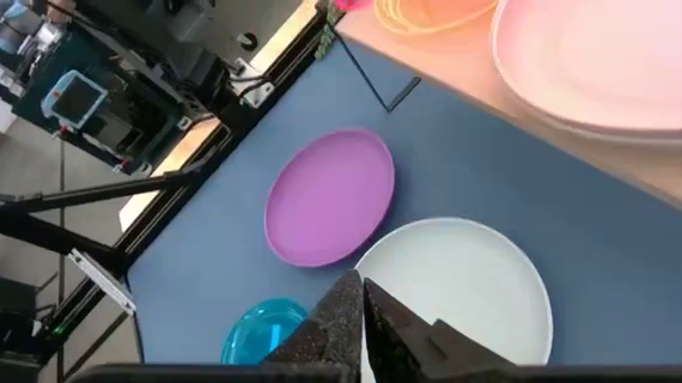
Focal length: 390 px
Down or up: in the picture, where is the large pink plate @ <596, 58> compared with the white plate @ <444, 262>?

up

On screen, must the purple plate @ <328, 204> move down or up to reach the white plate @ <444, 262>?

down

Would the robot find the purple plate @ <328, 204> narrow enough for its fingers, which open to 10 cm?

nope

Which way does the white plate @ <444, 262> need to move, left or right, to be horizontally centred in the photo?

left

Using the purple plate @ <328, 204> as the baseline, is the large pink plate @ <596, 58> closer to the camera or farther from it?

closer

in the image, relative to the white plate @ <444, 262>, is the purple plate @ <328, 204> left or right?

left

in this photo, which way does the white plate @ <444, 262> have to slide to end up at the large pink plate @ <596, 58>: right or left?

right

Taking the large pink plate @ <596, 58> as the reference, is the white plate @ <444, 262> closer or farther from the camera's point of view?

farther

